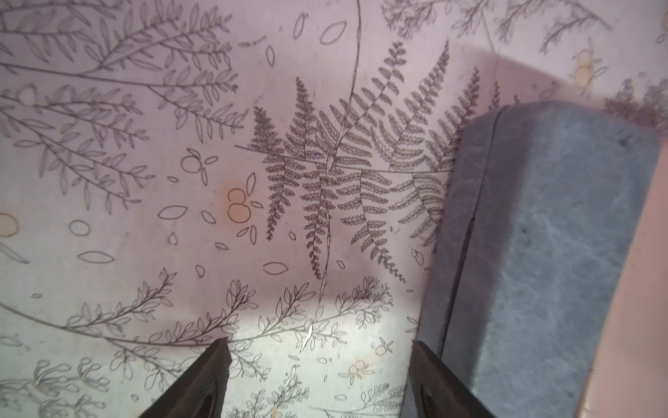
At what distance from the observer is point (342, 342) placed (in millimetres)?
115

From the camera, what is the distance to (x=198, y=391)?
70 mm

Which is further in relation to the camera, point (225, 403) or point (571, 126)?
point (225, 403)

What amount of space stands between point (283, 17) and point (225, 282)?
100 mm

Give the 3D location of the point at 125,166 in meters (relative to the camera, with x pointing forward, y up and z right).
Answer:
(0.085, 0.017, -0.074)

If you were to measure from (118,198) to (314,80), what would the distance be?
0.280ft

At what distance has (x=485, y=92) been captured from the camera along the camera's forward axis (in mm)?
108

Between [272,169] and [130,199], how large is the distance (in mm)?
53

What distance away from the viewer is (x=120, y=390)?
98 mm

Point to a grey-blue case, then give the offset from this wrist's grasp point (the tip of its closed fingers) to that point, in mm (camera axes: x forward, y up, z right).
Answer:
(541, 253), offset (-9, 38, 80)

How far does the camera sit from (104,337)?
0.094 metres

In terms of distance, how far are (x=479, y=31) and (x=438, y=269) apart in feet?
0.332

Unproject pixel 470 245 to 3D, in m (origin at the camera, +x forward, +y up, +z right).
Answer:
(0.096, -0.012, 0.059)

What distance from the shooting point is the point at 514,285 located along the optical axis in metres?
0.086

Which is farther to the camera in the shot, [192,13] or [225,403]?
[225,403]

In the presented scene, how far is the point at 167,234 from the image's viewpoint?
3.62 inches

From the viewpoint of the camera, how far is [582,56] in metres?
0.114
